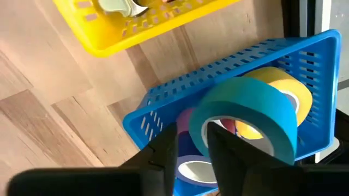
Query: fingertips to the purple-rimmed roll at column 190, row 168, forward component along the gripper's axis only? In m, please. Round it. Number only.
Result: 0.03
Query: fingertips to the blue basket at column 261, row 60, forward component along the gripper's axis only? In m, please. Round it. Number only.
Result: 0.02
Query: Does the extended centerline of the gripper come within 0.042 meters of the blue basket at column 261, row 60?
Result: nope
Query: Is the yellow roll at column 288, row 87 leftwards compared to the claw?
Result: nope
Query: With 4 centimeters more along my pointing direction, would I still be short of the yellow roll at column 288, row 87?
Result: nope
